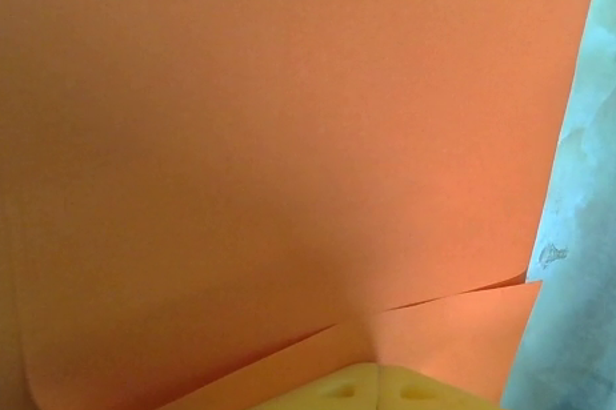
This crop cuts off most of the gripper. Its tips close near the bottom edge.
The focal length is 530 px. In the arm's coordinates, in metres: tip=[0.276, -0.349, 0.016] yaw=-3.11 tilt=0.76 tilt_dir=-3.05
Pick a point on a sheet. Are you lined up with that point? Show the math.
Sheet: pixel (291, 116)
Spot straight below the gripper: (363, 379)
Error right in the picture: about -0.011 m
Error up in the picture: about 0.051 m
Picture right, in the arm's axes = (cos(yaw), sin(yaw)) = (cos(-3.11), sin(-3.11)) = (-1.000, -0.032)
Picture up, in the arm's axes = (-sin(yaw), cos(yaw)) = (0.032, -1.000)
Move = error right * picture right + error up * picture up = -0.011 * (-1.000, -0.032) + 0.051 * (0.032, -1.000) = (0.013, -0.051) m
New position = tip + move = (0.276, -0.349) + (0.013, -0.051) = (0.289, -0.400) m
Length of the move = sqrt(0.013^2 + (-0.051)^2) = 0.053 m
Lined up (within 0.02 m)? 0.053 >= 0.02, so no
